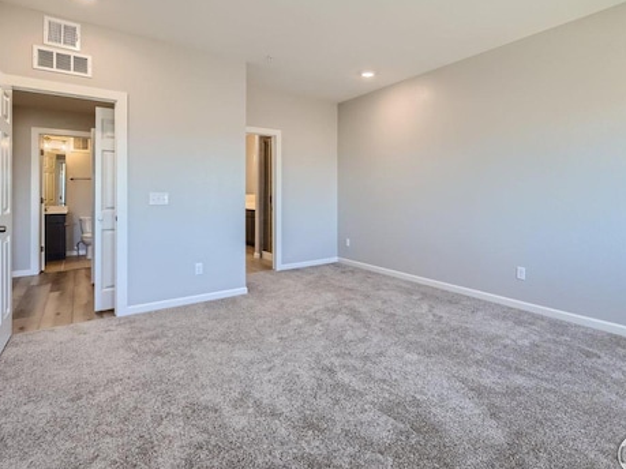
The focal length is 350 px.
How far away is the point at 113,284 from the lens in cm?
383

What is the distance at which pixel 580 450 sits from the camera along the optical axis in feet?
5.12

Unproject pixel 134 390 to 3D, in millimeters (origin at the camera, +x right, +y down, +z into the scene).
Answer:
(-1033, 910, 2287)

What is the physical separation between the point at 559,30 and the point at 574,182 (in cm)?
140

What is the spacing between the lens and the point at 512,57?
328 centimetres

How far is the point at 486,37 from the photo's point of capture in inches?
125

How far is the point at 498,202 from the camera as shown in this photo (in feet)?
11.7

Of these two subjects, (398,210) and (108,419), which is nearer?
(108,419)

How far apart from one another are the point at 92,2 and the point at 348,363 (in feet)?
11.2

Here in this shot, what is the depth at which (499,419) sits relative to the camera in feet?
5.96

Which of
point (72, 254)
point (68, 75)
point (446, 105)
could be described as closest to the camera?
point (68, 75)

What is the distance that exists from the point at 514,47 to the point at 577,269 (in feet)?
7.39

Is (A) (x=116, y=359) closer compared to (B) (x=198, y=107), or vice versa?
(A) (x=116, y=359)

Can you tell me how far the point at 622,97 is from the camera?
2563 mm

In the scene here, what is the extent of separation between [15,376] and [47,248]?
4725 millimetres

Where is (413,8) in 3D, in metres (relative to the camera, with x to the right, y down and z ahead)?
(0.85, -1.88, 2.73)

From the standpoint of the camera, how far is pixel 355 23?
3.04 metres

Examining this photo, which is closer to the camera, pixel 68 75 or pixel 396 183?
pixel 68 75

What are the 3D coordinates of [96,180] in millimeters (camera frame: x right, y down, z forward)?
(-2094, -551, 3689)

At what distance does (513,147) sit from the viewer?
3373mm

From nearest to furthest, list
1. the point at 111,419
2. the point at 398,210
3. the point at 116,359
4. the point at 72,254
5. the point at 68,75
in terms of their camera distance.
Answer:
the point at 111,419 < the point at 116,359 < the point at 68,75 < the point at 398,210 < the point at 72,254

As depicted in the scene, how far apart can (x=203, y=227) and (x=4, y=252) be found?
5.13 ft

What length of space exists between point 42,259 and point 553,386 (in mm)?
6591
